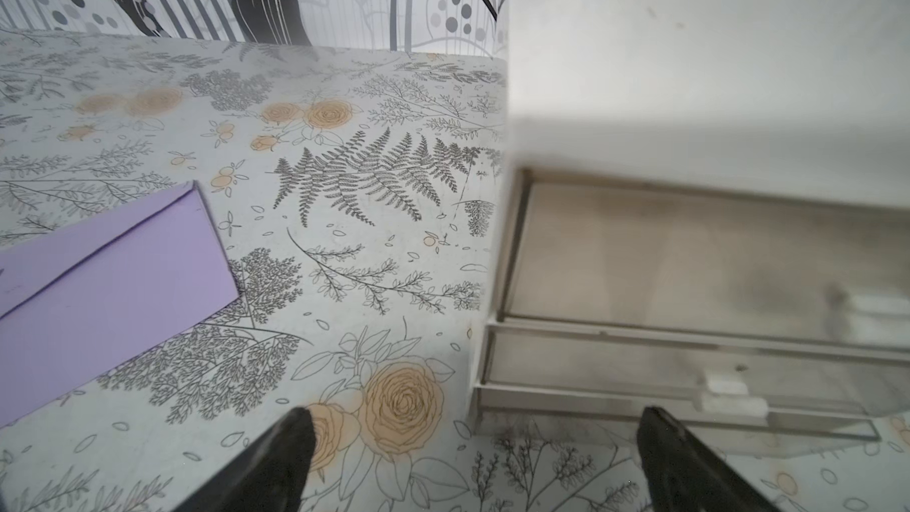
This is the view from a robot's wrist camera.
Q1. What is the distance that the fingertips are from the paper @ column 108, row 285 in centimeters? Digits only.
A1. 22.6

